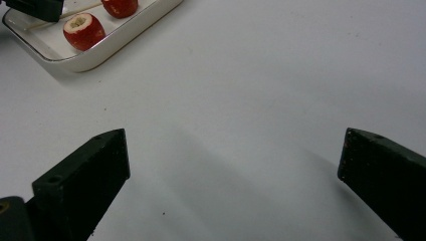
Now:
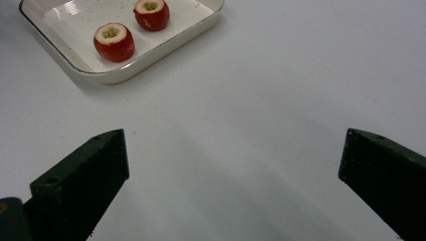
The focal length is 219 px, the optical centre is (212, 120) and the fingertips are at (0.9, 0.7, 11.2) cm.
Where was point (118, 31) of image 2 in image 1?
[85, 20]
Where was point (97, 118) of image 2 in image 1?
[72, 104]
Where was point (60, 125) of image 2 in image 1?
[39, 114]
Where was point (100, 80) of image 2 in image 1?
[72, 67]
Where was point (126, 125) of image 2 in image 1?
[102, 108]
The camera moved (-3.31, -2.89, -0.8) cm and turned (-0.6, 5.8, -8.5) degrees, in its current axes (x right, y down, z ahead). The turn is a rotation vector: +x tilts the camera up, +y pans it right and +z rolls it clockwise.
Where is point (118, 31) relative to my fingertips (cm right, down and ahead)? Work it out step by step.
Same point in image 1: (85, 20)
Lens distortion: small
Corrected for the turn = (85, 20) rotated by (0.6, -5.8, 8.5) degrees = (71, -10)
Shift in x = 71 - 118 = -47 px
Pixels from centre = 71 - 212 = -141 px
Depth = (focal length * move right - pixels from centre * move ahead) / shift = (219 * (-3.31) - (-141) * (-0.8)) / (-47) = (-724.89 - 112.8) / (-47) = -837.69 / (-47) = 17.8 cm
Right of the camera = (x - centre x) * depth / focal length = (118 - 212) * 17.8 / 219 = -7.6 cm
Down from the camera = (y - centre y) * depth / focal length = (31 - 120) * 17.8 / 219 = -7.2 cm
From the fingertips = (right, down, depth) - fingertips = (-7.6, -7.2, 17.8) - (0.9, 0.7, 11.2) = (-8.5, -7.9, 6.6) cm
Is that point where the fingertips would close? no
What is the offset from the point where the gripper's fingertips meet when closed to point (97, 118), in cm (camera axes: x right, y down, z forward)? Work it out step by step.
Same point in image 1: (72, 104)
Lens distortion: small
Corrected for the turn = (72, 104) rotated by (0.6, -5.8, 8.5) degrees = (43, 77)
Shift in x = 43 - 97 = -54 px
Pixels from centre = 43 - 212 = -169 px
Depth = (focal length * move right - pixels from centre * move ahead) / shift = (219 * (-3.31) - (-169) * (-0.8)) / (-54) = (-724.89 - 135.2) / (-54) = -860.09 / (-54) = 15.9 cm
Right of the camera = (x - centre x) * depth / focal length = (97 - 212) * 15.9 / 219 = -8.3 cm
Down from the camera = (y - centre y) * depth / focal length = (118 - 120) * 15.9 / 219 = -0.1 cm
From the fingertips = (right, down, depth) - fingertips = (-8.3, -0.1, 15.9) - (0.9, 0.7, 11.2) = (-9.2, -0.8, 4.7) cm
Is that point where the fingertips would close? no
